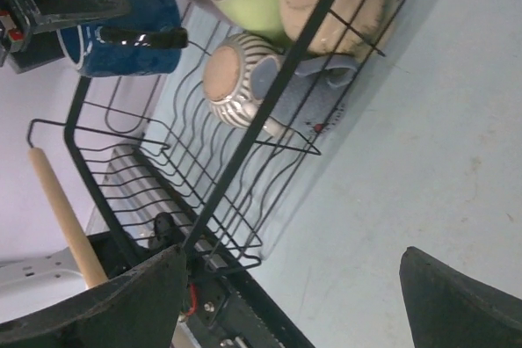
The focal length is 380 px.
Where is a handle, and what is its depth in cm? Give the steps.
Location: (170, 39)
Opposite edges: (96, 36), (187, 38)
Apparent size = √((187 − 96)² + (38 − 36)²) = 91 px
Real size ≈ 7.1 cm
Distance from the camera = focal length × real size ÷ apparent size = 380 × 7.1 ÷ 91 = 29.6 cm
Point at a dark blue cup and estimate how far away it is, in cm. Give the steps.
Location: (129, 45)
Opposite edges: (59, 39), (186, 34)
Apparent size = √((186 − 59)² + (39 − 34)²) = 127 px
Real size ≈ 11.0 cm
Distance from the camera = focal length × real size ÷ apparent size = 380 × 11.0 ÷ 127 = 32.9 cm
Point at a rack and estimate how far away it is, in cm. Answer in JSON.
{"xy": [201, 170], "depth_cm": 57.5}
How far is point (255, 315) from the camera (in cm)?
50.3
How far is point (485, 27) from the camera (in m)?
0.34
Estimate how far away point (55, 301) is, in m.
0.42
